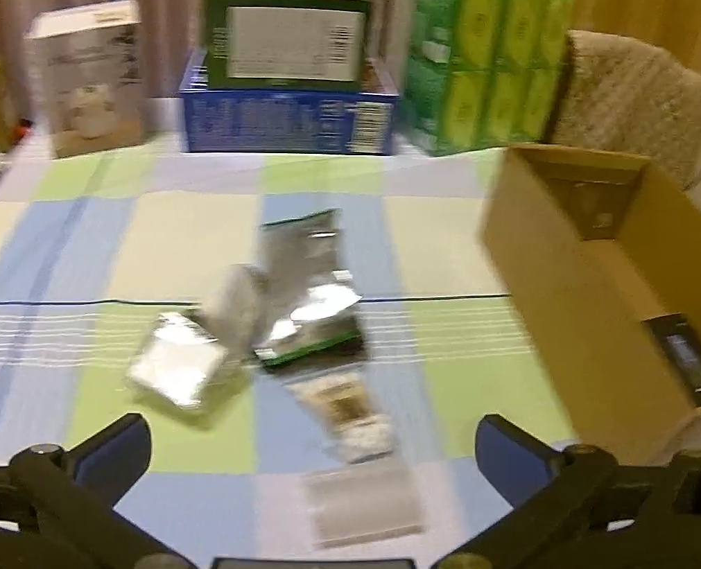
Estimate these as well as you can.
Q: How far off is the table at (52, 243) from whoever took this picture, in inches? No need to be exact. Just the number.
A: 19
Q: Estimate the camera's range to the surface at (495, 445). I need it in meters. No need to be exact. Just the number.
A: 0.13
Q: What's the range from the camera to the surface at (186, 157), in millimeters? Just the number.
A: 641
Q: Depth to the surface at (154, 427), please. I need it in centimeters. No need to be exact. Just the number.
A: 37
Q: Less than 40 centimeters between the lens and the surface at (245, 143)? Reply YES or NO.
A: NO
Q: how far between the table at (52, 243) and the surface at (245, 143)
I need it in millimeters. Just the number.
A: 281
